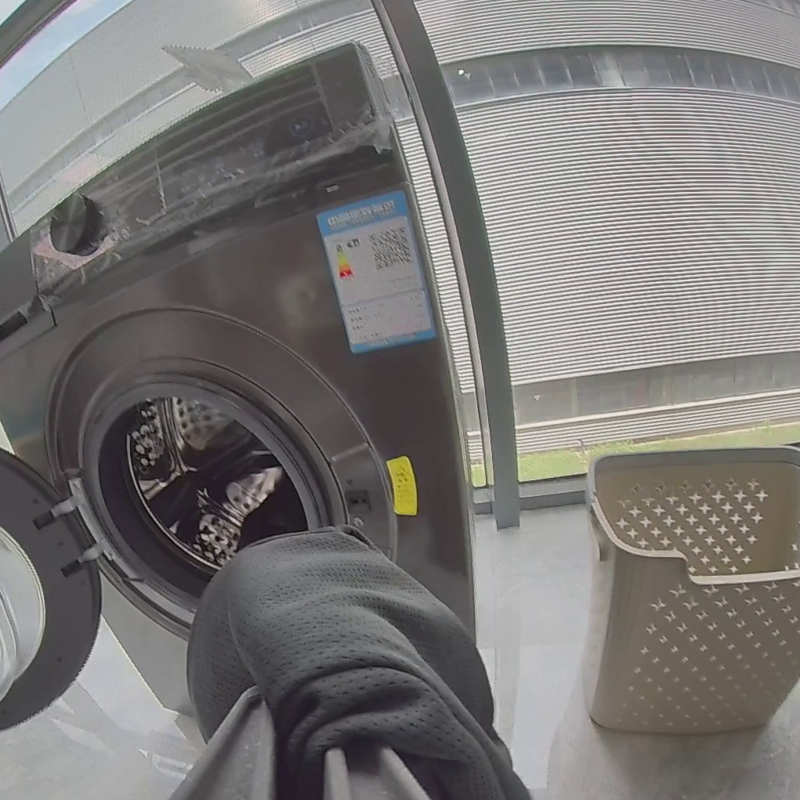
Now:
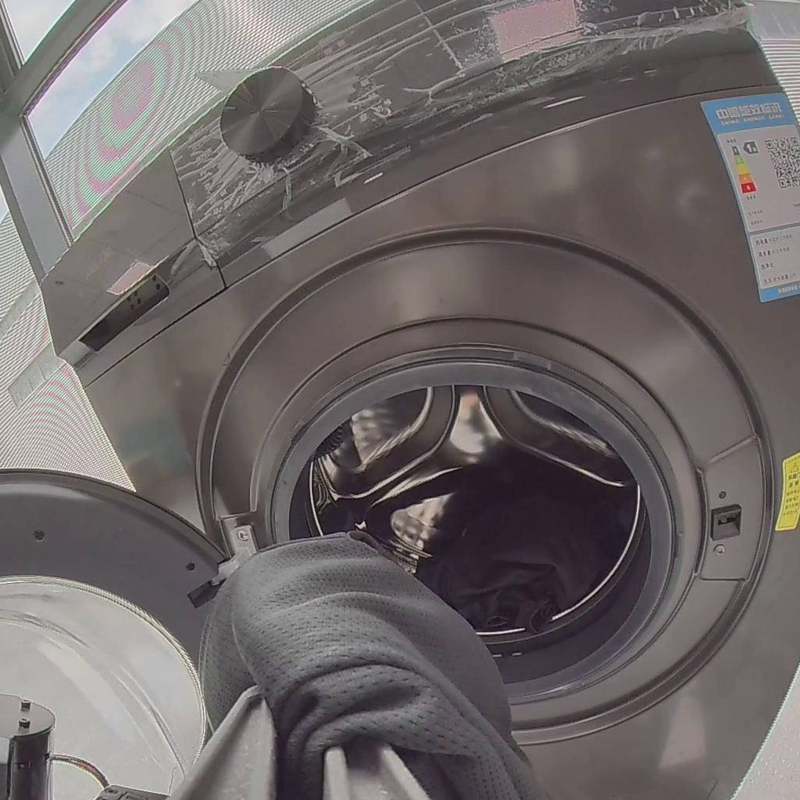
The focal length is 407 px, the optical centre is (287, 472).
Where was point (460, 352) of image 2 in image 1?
[175, 378]
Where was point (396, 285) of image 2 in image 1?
[143, 335]
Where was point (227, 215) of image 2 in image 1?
[54, 282]
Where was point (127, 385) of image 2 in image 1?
[6, 376]
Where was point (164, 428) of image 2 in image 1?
[28, 407]
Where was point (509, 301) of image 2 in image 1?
[200, 349]
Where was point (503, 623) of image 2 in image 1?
hidden
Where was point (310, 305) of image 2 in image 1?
[101, 342]
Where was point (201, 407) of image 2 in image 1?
[48, 396]
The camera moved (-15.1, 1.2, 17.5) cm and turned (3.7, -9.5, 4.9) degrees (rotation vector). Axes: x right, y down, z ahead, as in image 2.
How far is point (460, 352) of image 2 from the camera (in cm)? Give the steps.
Match in image 1: (175, 378)
Lens distortion: too large to triangulate
Depth: about 22.4 cm
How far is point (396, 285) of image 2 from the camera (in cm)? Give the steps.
Match in image 1: (143, 335)
Lens distortion: too large to triangulate
Depth: about 22.4 cm
